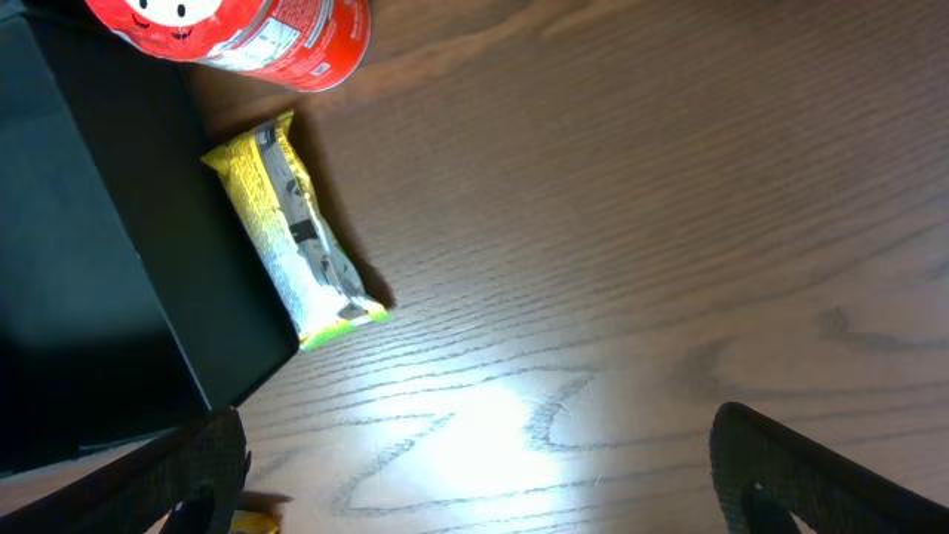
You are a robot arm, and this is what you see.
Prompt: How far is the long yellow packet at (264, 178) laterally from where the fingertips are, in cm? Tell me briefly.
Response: Close to 10.6 centimeters left.

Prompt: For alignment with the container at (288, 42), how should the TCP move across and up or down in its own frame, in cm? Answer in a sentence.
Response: Shift 6.9 centimeters left and 7.3 centimeters up.

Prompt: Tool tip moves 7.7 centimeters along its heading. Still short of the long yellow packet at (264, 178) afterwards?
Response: yes

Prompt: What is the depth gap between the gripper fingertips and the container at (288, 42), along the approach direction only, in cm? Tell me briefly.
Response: 12.7 centimeters along the approach axis.

